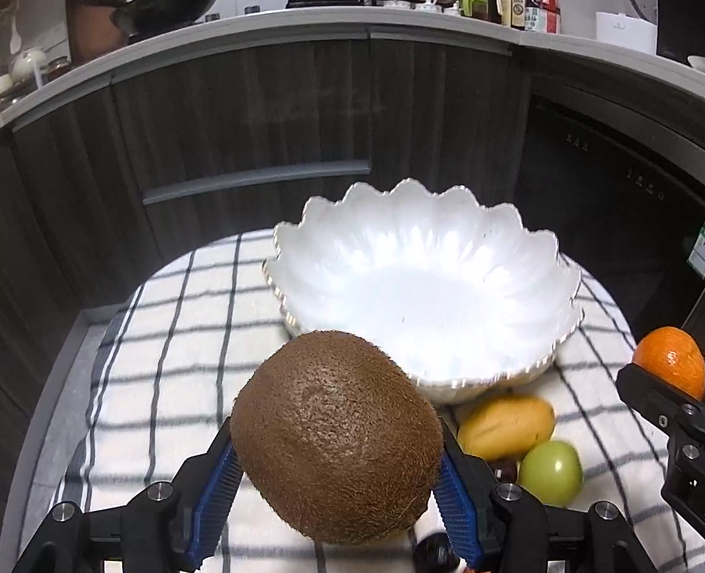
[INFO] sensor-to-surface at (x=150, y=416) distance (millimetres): 241
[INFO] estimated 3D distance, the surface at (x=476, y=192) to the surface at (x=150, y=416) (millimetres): 933
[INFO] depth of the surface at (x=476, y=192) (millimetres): 924
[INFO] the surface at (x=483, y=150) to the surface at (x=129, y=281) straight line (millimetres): 1080
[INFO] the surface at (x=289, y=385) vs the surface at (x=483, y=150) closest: surface at (x=289, y=385)
